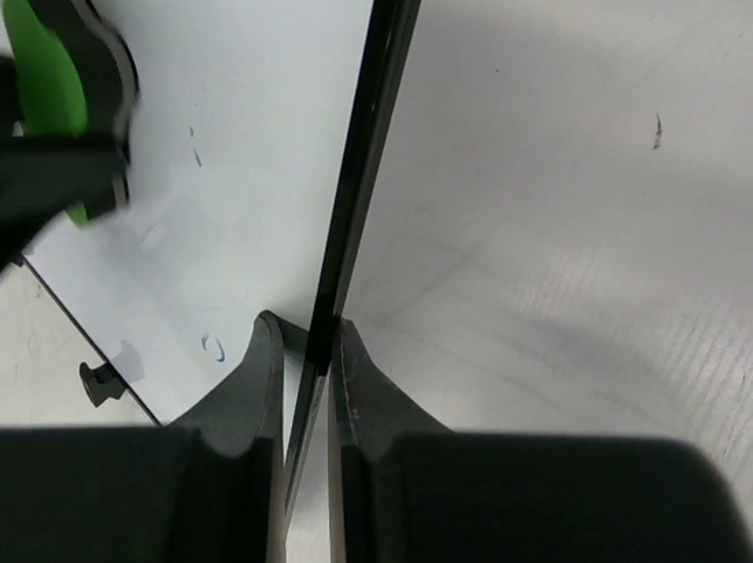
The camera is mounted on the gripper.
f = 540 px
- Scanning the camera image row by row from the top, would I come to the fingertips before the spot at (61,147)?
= no
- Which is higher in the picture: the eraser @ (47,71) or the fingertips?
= the eraser @ (47,71)
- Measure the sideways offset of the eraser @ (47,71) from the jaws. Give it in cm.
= left by 7.7
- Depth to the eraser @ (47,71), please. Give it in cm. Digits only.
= 15.5
